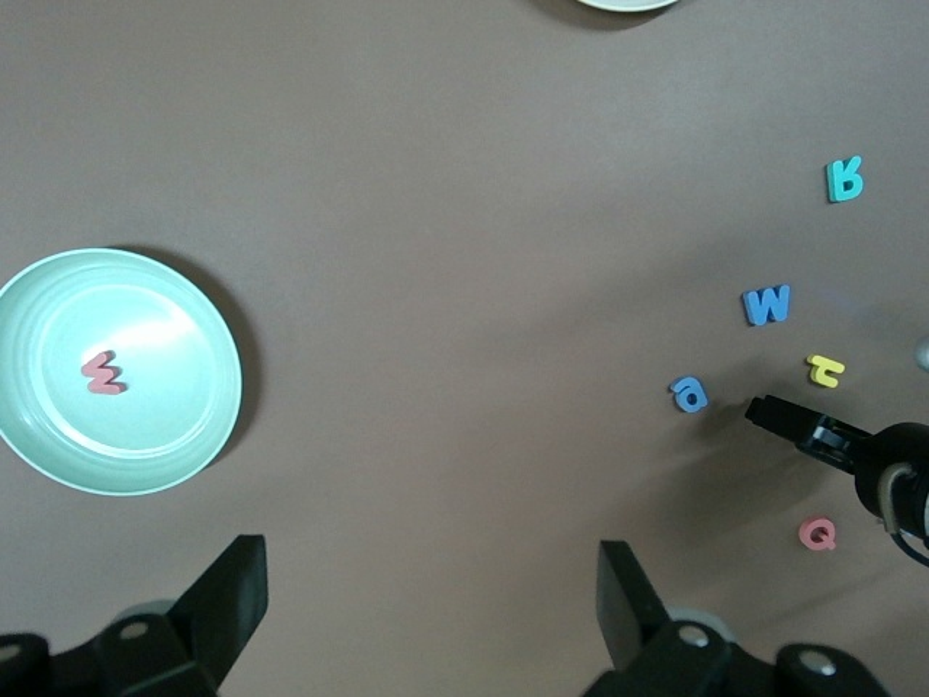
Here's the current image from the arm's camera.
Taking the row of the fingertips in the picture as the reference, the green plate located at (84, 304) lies above it.
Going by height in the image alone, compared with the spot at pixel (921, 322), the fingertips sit lower.
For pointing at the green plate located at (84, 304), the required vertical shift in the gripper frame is up.
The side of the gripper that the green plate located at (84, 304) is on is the left.
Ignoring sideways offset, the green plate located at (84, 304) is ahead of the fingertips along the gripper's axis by 286 millimetres.
